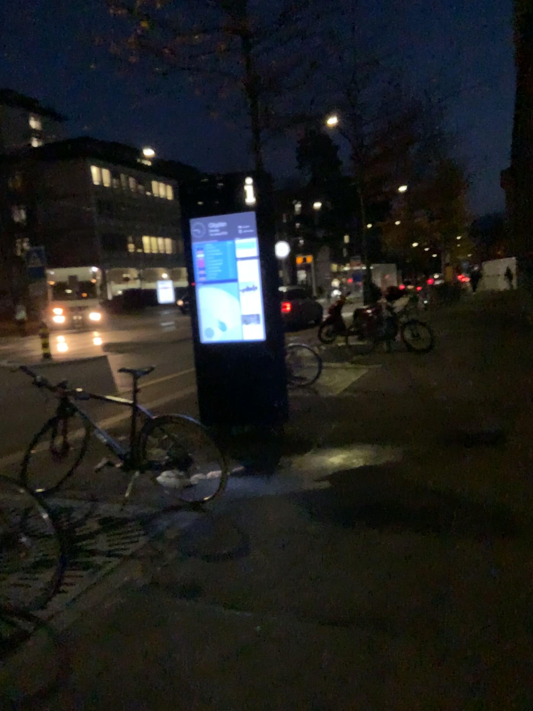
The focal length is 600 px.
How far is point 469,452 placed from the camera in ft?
16.0

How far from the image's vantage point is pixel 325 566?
311 cm

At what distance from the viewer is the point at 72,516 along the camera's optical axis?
12.8ft

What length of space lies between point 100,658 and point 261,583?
85cm

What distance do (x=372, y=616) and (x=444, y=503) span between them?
1.46 metres

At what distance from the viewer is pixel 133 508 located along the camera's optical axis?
4035 millimetres

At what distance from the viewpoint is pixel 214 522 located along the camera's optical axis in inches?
148

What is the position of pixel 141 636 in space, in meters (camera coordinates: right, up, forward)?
(-0.53, -1.24, 2.56)

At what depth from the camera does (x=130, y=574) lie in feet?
10.2

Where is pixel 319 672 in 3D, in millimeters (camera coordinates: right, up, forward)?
(206, -1236, 2271)

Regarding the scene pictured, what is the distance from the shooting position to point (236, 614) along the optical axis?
2.69 metres

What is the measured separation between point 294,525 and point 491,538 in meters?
1.14

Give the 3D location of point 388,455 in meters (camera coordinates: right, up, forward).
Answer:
(1.02, -0.90, 4.95)

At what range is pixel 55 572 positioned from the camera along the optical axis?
3.18 meters

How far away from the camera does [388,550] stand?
3.26 m
